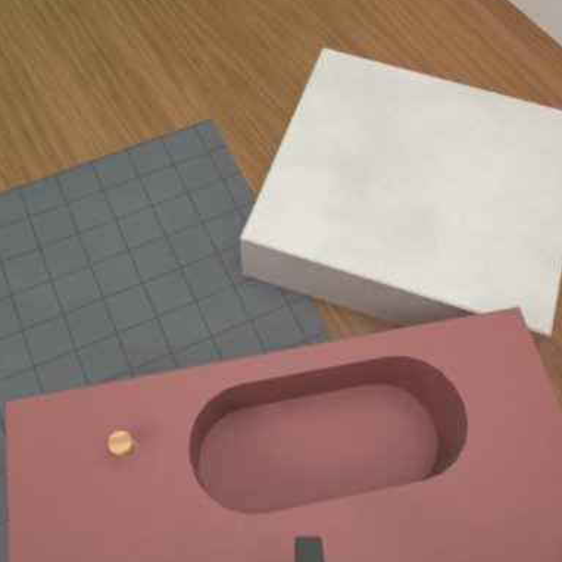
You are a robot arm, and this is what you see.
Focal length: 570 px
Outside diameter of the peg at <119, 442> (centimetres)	0.7
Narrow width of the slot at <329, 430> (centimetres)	4.0
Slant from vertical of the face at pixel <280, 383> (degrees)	1
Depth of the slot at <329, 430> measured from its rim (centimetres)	3.2
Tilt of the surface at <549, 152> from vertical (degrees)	90
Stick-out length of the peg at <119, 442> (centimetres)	0.9
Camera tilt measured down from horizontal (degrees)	63
